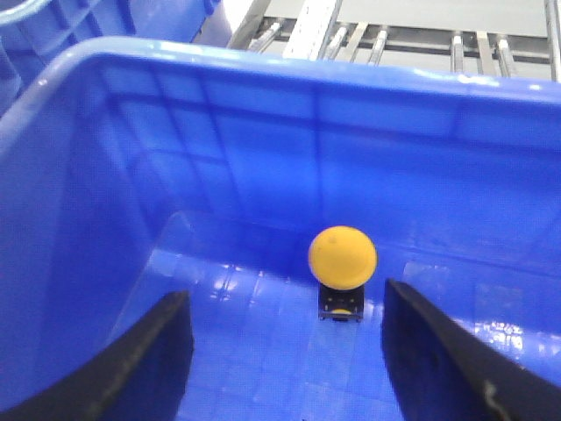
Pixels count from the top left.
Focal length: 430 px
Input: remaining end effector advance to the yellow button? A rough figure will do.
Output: 12 centimeters
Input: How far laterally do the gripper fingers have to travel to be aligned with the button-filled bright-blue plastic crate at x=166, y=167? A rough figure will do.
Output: 9 centimeters left
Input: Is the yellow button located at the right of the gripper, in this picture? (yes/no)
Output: Yes
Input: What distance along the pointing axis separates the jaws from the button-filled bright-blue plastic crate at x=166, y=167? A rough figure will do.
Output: 21 centimeters
